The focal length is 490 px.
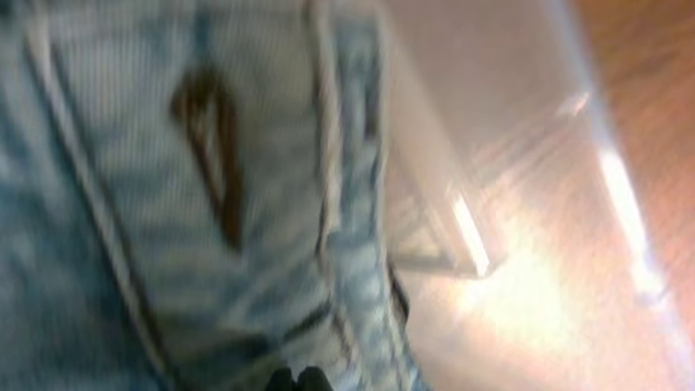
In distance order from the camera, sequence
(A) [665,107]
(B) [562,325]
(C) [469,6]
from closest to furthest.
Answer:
(C) [469,6] → (B) [562,325] → (A) [665,107]

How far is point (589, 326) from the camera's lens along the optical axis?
0.313 metres

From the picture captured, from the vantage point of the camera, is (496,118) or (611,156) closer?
(496,118)

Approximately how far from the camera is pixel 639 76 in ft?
1.052

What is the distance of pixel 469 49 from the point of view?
263 millimetres

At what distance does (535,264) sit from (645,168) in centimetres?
10.6

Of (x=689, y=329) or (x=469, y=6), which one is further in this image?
(x=689, y=329)

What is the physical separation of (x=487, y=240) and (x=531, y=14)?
0.412 ft

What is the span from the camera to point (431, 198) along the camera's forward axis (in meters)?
0.256

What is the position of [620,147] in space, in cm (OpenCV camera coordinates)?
(16.6, -2.9, 31.7)

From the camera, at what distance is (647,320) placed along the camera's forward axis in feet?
1.105

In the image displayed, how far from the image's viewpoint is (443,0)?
0.255m

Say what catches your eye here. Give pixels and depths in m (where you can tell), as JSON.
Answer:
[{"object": "container wall", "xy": [531, 234], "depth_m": 0.288}, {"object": "light jeans", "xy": [0, 219]}]

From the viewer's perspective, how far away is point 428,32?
252 mm

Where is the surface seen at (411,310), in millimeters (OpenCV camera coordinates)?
(33, 59, 254)

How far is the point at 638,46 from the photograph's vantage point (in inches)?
12.55

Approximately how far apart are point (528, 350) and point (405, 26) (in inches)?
7.66

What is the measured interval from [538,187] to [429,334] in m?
0.105
